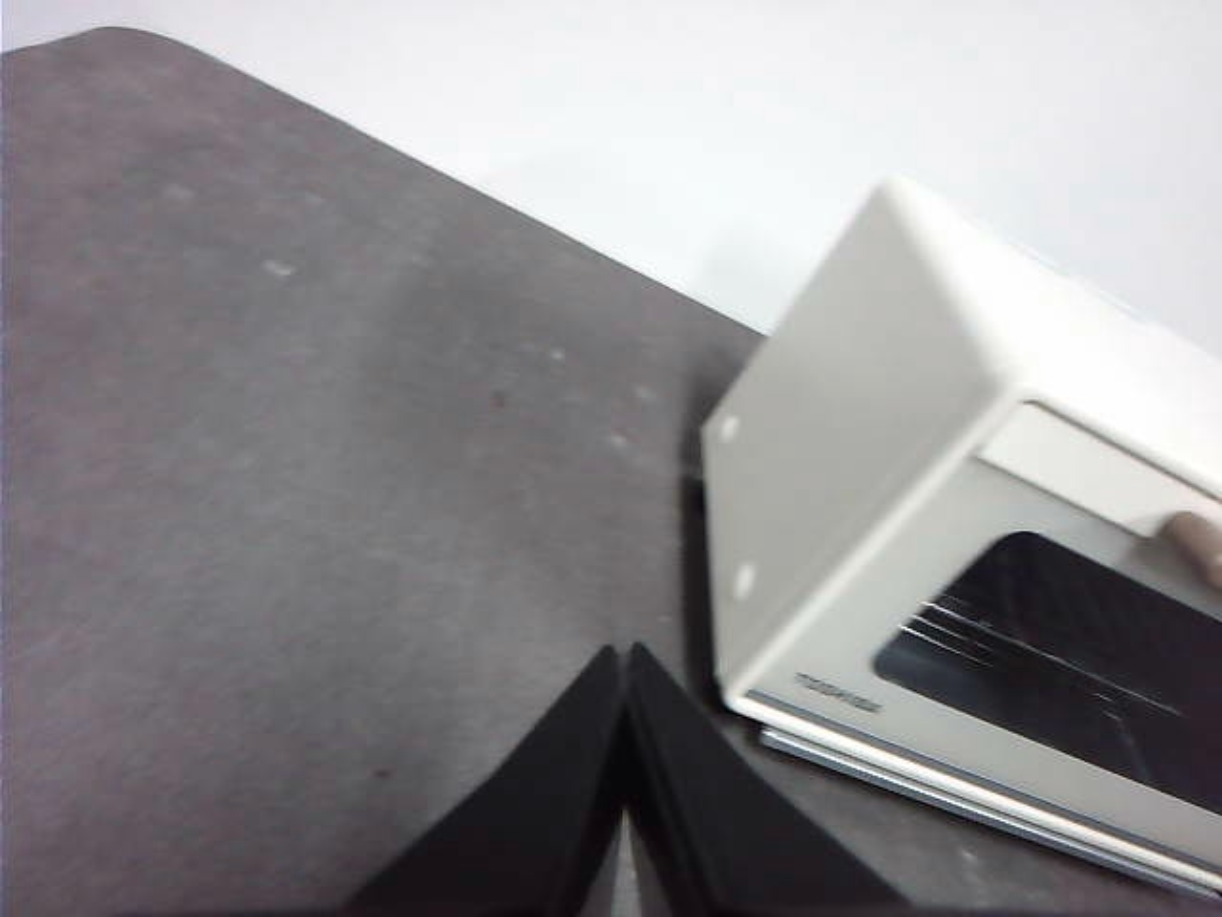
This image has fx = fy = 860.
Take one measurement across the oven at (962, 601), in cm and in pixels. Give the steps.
True size ≈ 26.9 cm
Endpoints: (962, 222), (962, 814)
Apparent size = 814 − 222 = 592 px
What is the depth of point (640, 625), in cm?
41.6
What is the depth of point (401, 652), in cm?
33.9
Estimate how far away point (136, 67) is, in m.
0.592
